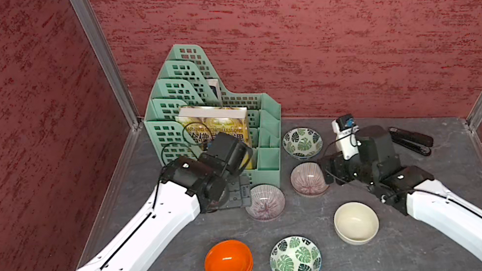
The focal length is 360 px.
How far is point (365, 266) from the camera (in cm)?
91.1
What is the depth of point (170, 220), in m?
0.492
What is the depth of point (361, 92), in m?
1.188
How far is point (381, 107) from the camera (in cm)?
123.6
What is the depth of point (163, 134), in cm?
87.4
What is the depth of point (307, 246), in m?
0.894
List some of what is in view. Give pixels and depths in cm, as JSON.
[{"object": "black stapler", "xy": [419, 143], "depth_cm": 112.7}]
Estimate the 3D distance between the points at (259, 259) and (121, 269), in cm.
51.1
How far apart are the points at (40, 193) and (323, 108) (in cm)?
85.4
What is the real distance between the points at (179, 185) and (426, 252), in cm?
69.8
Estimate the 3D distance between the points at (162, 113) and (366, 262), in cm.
65.4
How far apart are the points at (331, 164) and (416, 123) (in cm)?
59.5
